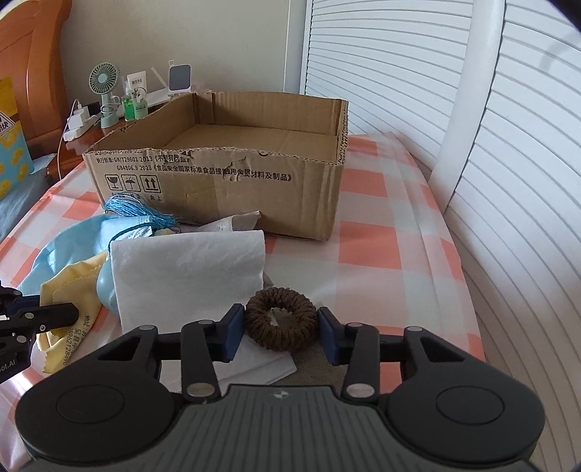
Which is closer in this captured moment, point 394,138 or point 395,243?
point 395,243

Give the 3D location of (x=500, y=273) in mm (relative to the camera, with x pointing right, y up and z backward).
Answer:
(258, -29, -243)

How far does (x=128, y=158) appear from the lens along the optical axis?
0.656 feet

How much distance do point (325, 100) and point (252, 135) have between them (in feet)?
0.399

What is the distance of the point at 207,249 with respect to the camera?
6.26 inches

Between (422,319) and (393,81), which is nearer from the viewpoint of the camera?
(422,319)

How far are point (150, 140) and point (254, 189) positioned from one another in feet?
0.698

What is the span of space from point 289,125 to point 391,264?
285 mm

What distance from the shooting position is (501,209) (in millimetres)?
233

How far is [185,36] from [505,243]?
1028 mm

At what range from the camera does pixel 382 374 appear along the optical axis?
0.150 meters

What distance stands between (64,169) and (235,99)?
494 mm

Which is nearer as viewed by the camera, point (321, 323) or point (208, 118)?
point (321, 323)

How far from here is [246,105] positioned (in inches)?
15.09

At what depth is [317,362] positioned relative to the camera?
14.2 centimetres

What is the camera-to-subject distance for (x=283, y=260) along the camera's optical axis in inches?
8.65

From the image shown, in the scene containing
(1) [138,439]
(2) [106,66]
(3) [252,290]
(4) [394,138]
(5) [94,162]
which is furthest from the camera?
(2) [106,66]

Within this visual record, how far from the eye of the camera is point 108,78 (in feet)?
1.814

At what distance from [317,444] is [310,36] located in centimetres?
101.5

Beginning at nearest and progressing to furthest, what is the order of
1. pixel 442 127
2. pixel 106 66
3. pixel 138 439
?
1. pixel 138 439
2. pixel 442 127
3. pixel 106 66

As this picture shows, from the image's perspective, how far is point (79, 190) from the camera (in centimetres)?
29.4

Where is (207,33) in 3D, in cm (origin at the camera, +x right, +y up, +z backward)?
(-25.8, 73.7, -68.4)

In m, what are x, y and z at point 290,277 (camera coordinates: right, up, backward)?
(0.006, -0.022, -0.208)
